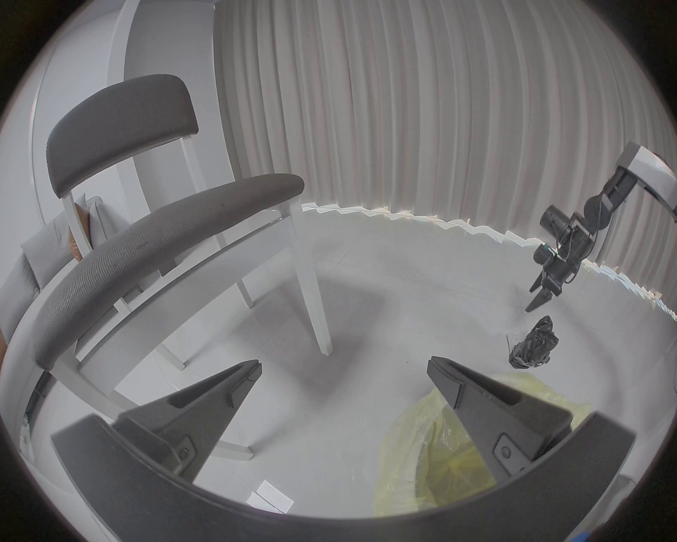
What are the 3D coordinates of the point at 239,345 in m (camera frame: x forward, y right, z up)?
(0.517, -0.317, -0.236)

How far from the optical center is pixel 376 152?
3.596 ft

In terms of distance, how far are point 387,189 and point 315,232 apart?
587 millimetres

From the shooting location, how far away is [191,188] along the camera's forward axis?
4.746 ft

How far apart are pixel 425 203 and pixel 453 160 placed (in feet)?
1.092

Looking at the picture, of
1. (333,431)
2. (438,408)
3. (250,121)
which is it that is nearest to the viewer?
(438,408)

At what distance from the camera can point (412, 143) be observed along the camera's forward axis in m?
0.952

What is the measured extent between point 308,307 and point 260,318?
336 mm

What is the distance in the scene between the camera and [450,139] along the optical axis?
0.813m

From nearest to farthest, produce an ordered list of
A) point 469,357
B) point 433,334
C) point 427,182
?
point 469,357 → point 433,334 → point 427,182

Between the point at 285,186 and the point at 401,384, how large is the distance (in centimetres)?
47.7

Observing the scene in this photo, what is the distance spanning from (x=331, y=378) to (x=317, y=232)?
903 millimetres

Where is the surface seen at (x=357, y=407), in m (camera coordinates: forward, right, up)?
(0.361, 0.044, -0.311)

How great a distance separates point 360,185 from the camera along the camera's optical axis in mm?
1303

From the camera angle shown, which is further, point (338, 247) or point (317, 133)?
point (317, 133)

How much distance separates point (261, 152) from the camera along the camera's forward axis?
1.461 m

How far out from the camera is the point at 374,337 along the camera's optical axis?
51.1cm

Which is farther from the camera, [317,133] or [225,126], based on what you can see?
[225,126]

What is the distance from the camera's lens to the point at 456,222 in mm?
1091

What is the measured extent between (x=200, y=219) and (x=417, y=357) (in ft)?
1.751

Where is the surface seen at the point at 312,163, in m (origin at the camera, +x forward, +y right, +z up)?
(1.329, -0.211, 0.871)

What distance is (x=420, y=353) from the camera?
1.487 ft

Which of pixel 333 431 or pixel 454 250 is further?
pixel 454 250
